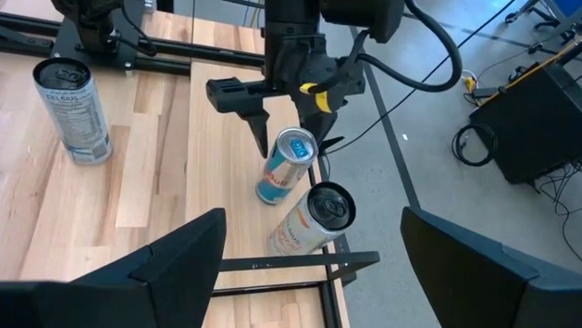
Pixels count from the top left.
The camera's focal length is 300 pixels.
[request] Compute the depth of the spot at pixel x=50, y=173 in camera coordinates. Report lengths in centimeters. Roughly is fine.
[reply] 43cm
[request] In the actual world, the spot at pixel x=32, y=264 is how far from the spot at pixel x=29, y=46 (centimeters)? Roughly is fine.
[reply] 37cm
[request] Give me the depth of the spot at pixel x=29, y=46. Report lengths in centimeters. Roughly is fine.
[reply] 50cm
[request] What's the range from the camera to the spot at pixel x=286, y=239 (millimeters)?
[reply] 355mm
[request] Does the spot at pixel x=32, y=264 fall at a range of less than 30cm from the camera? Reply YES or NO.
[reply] NO
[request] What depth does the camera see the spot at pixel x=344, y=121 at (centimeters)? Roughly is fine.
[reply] 190cm
